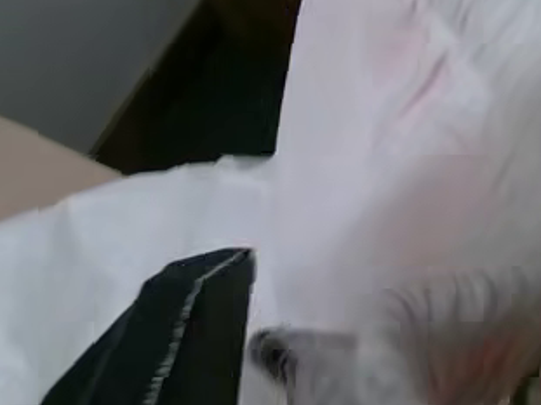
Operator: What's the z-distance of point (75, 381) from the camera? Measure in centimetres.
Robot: 7.2 cm
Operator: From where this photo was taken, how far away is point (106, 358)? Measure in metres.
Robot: 0.072 m
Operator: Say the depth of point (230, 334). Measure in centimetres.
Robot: 7.9 cm
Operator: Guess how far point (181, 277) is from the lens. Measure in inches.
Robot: 3.3 in
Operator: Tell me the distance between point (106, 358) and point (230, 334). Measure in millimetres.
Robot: 14 mm
